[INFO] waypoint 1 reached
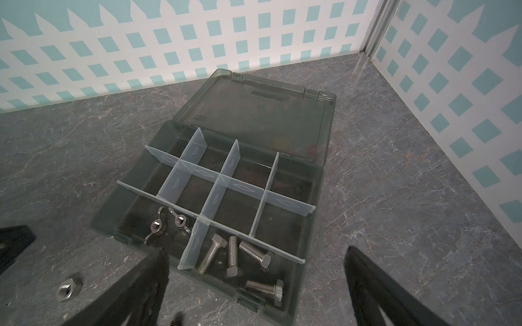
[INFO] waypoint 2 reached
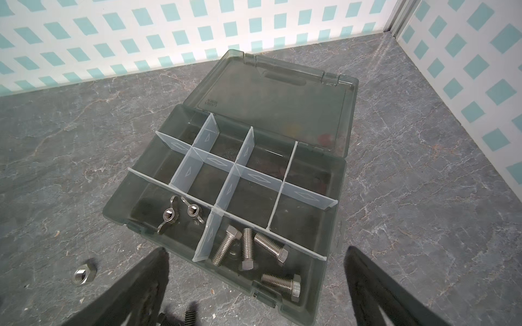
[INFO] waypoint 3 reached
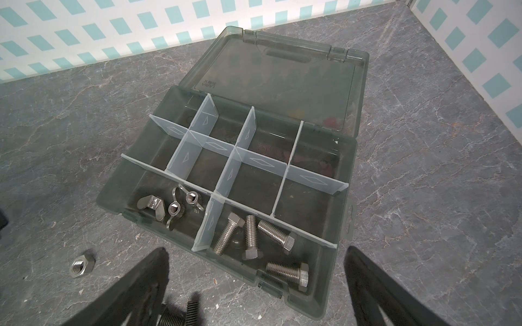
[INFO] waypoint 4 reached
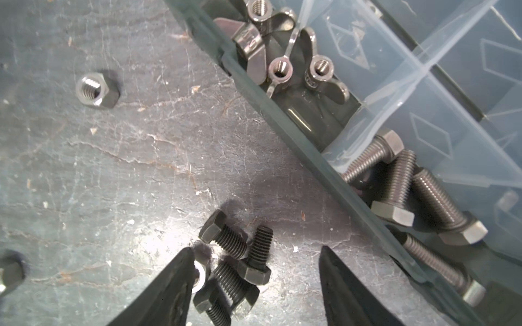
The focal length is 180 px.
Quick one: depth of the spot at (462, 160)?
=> 10.5 cm
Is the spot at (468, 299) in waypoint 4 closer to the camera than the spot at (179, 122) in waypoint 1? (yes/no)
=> Yes
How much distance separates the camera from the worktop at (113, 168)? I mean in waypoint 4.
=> 14.8 cm
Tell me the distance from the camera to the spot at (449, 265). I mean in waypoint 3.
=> 22.1 cm
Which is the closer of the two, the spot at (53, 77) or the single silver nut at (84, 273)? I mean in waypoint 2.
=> The single silver nut at (84, 273)
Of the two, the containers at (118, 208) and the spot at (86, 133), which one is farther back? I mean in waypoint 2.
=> The spot at (86, 133)
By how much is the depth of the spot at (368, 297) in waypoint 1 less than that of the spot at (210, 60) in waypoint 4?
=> 7.4 cm
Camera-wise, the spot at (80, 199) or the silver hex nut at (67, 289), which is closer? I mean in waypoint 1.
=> The silver hex nut at (67, 289)
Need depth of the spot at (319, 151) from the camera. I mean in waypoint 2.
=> 27.3 cm
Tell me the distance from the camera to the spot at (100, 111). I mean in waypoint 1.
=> 43.5 cm
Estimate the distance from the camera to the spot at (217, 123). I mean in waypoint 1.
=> 39.5 cm
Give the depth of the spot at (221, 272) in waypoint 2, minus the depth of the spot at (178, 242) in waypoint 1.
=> -4.6 cm
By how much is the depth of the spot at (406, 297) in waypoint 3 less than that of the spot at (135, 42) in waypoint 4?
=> 8.9 cm
